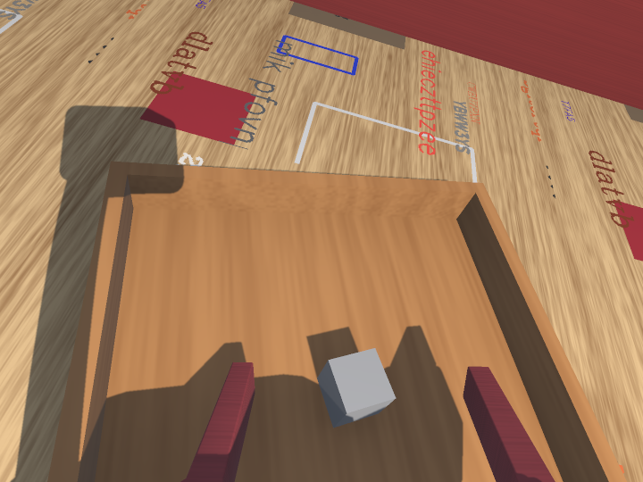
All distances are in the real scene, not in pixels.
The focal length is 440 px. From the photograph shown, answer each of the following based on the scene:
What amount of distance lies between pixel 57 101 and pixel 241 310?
143 mm

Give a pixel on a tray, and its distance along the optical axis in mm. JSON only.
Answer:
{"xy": [298, 308], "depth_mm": 168}

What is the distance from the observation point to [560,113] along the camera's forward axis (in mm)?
311

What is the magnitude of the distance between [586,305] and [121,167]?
0.213 meters

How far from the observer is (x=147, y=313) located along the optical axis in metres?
0.154

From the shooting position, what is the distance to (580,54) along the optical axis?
54.5cm

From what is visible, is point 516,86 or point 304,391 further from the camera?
point 516,86

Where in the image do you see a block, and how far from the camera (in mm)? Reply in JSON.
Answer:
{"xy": [354, 386], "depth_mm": 136}

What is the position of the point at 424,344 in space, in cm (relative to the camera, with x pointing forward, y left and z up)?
(17.1, -4.0, -4.1)

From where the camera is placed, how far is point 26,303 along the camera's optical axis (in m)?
0.150

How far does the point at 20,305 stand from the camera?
14.9 cm

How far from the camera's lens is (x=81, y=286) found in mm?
158

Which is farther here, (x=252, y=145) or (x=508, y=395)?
(x=252, y=145)

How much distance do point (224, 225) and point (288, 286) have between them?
0.039m

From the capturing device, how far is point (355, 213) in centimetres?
20.3

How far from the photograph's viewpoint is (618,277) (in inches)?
8.77

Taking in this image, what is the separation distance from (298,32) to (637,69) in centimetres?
48.7

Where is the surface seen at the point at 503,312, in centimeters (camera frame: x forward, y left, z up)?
(18.2, -7.6, -3.0)

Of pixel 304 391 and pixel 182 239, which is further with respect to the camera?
pixel 182 239
